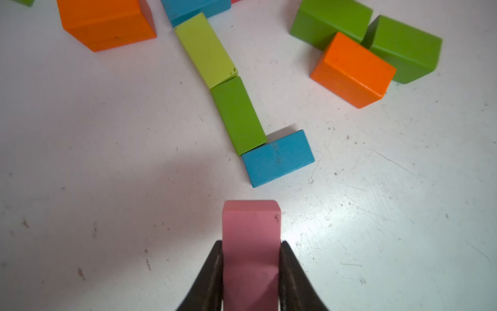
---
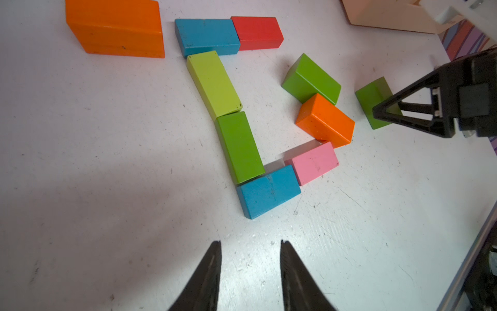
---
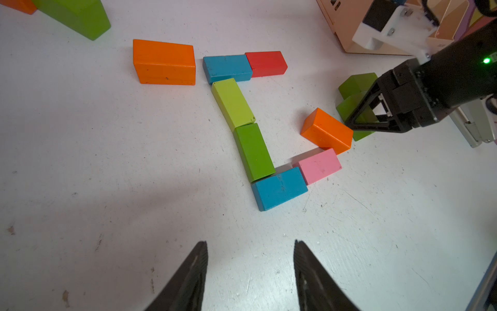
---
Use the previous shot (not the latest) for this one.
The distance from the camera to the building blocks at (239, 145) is 0.16 metres.
